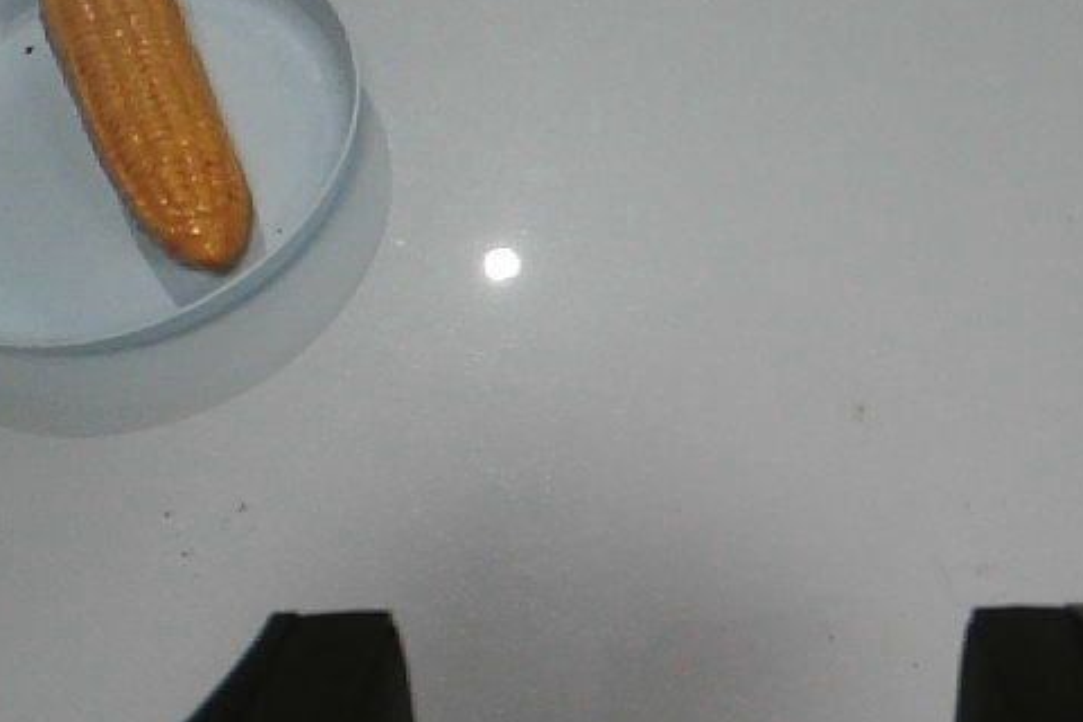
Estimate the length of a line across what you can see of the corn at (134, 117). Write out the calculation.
Real size ≈ 4.2 cm
Edge pixels: (90, 135), (209, 88)
Size in the image = √((209 − 90)² + (135 − 88)²) = 128 px
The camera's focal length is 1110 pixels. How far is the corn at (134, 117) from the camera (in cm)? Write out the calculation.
Depth = focal length × real size ÷ size in the image = 1110 × 4.2 ÷ 128 = 36.4 cm
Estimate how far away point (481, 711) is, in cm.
32.8
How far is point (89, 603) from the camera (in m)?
0.344
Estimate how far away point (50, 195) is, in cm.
40.7
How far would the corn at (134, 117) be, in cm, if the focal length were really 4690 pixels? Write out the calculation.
Depth = focal length × real size ÷ size in the image = 4690 × 4.2 ÷ 128 = 153.9 cm
